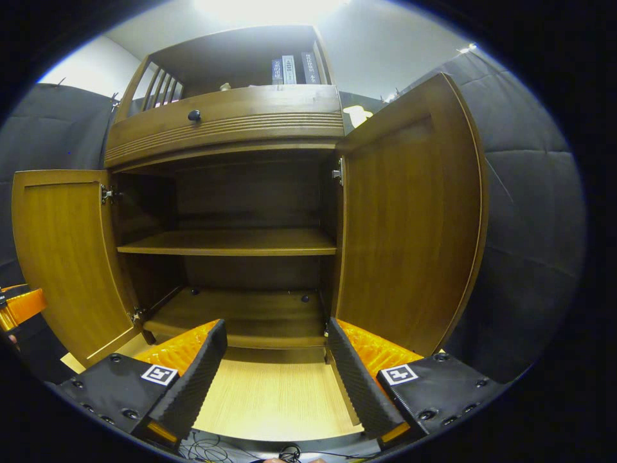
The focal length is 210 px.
What's the straight distance from point column 254, row 82 over to point column 258, row 152 in cm? Just the number.
59.7
What's the straight distance from point column 214, row 122 over to point column 112, row 286 in cm? Just the number.
50.7
What's the straight distance from point column 387, row 96 over to point column 256, row 302 in cm? Just the number.
176.8
Depth estimate for point column 112, row 286, please. Report lengths in cm. Just the number.
31.9
Camera-to-point column 256, row 302 range in cm? Just the number.
65.1
